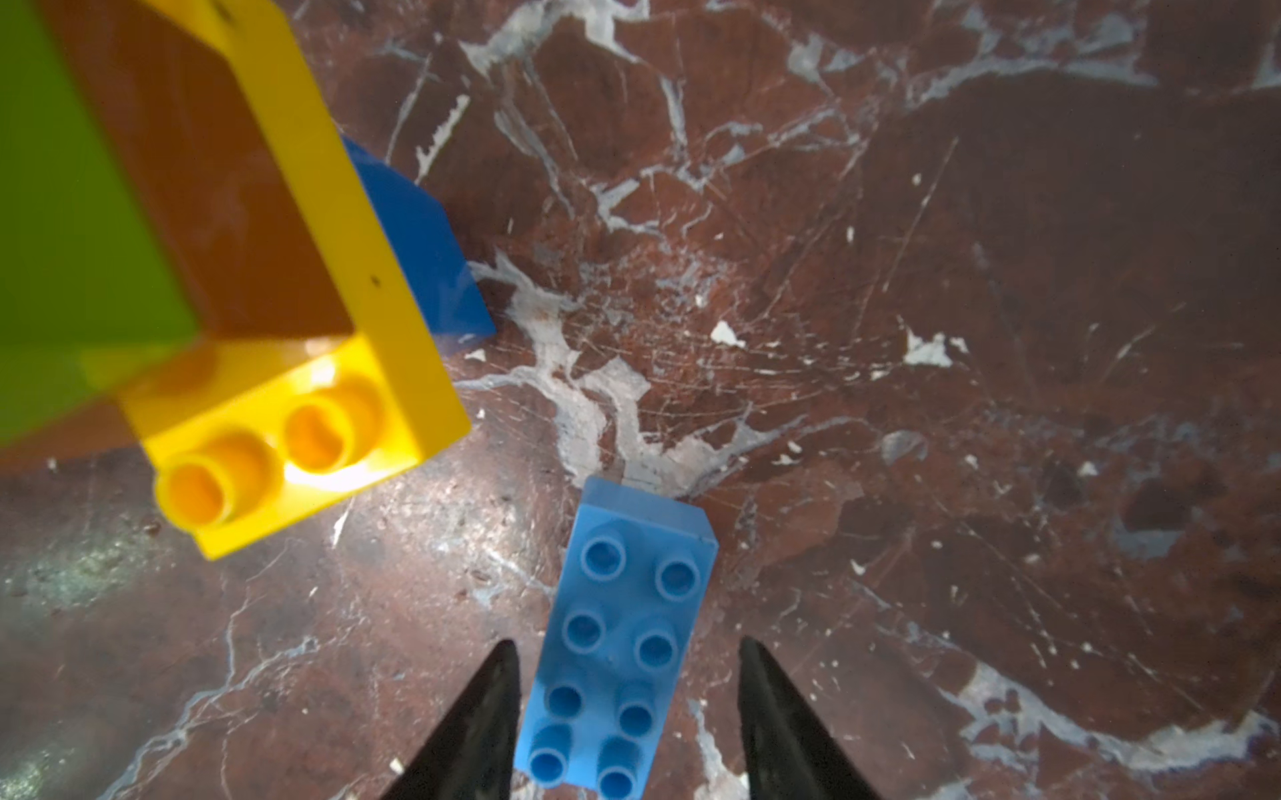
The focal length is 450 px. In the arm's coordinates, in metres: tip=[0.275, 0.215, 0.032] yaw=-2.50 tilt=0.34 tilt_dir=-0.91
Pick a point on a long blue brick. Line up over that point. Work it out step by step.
Long blue brick: at (637, 569)
Where the gripper would land: (629, 651)
Offset right in the picture ≈ 0.002 m
Offset up in the picture ≈ 0.017 m
Picture right, in the arm's axes = (cos(yaw), sin(yaw)) = (cos(-2.50), sin(-2.50)) = (-0.801, -0.598)
Picture up, in the arm's axes = (-sin(yaw), cos(yaw)) = (0.598, -0.801)
Move = offset right * picture right + offset up * picture up = 0.002 * (-0.801, -0.598) + 0.017 * (0.598, -0.801) = (0.009, -0.015) m
Goal = tip + move = (0.275, 0.215) + (0.009, -0.015) = (0.284, 0.200) m
Length of the move = sqrt(0.009^2 + (-0.015)^2) = 0.017 m
Lined up before the move (within 0.02 m)? 0.017 < 0.02, so yes
